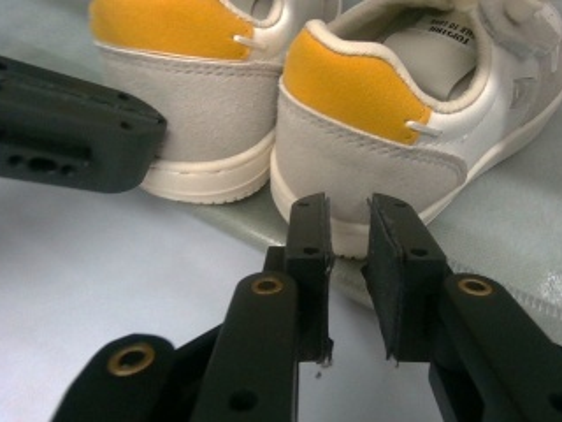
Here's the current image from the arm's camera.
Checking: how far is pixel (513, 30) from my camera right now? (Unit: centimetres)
Close to 8.5 cm.

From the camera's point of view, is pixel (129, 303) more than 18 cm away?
No.

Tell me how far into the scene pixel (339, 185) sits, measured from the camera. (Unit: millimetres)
The camera is 92 mm from pixel (339, 185).

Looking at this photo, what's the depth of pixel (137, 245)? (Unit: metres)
Around 0.146 m.

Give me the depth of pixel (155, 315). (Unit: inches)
That's 5.2 in.

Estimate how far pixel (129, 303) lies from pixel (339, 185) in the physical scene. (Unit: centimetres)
About 8.7 cm, straight-line.

